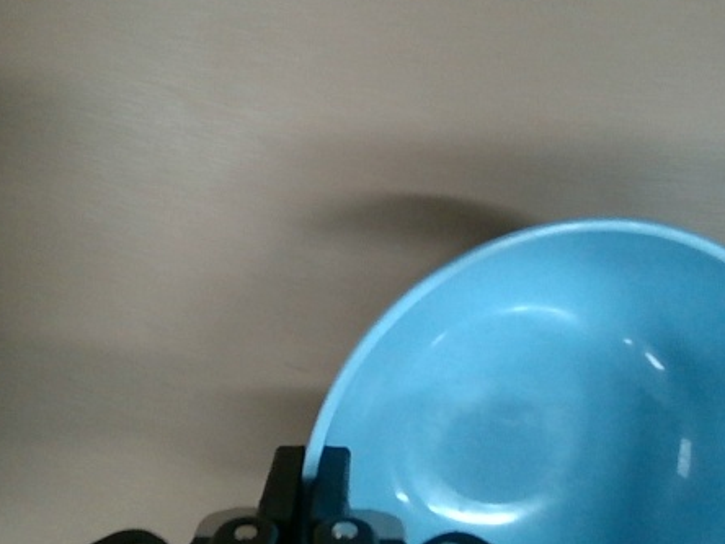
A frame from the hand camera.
Q1. Point 675,268 is how far from the camera? Give it in m. Number only.
A1. 0.150

Q2. quick q: the bowl seen at 590,425 under 0.11 meters from the cam?
A2. No

Q3. What is the depth value of point 253,319? Give it in m. Number only.
A3. 0.195

